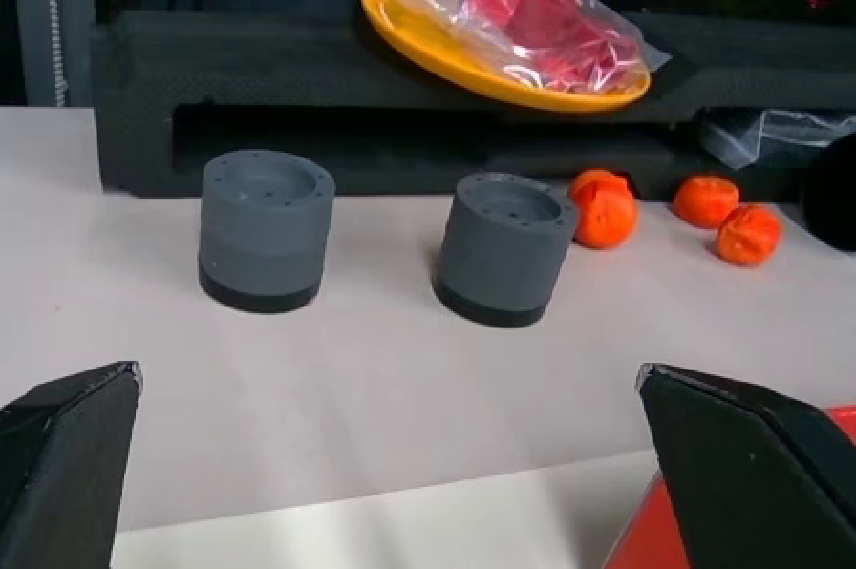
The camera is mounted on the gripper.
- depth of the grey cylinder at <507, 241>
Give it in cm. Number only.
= 35
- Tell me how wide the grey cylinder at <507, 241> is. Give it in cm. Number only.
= 6
